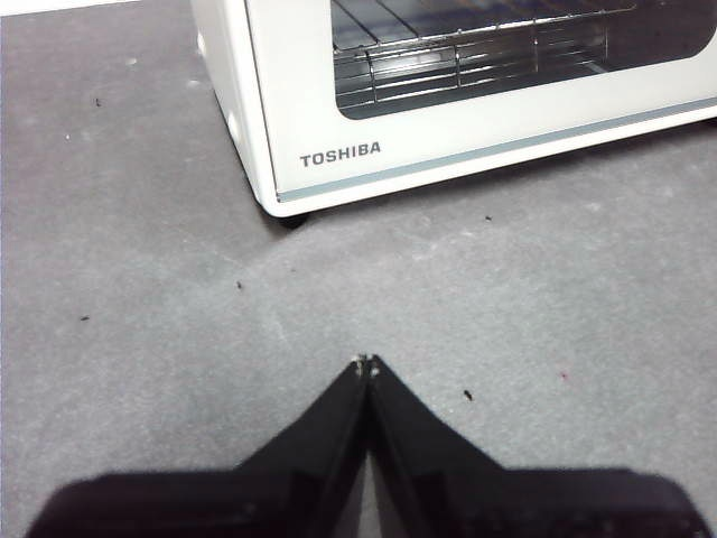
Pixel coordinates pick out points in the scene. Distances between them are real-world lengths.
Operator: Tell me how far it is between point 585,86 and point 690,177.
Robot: 104 mm
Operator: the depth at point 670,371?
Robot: 215 mm
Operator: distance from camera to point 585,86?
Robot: 271 mm
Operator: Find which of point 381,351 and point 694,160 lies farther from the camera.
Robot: Point 694,160
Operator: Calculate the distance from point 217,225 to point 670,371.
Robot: 233 mm
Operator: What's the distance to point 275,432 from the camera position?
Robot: 197 mm
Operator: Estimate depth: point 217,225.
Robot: 287 mm
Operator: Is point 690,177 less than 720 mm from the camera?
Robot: Yes
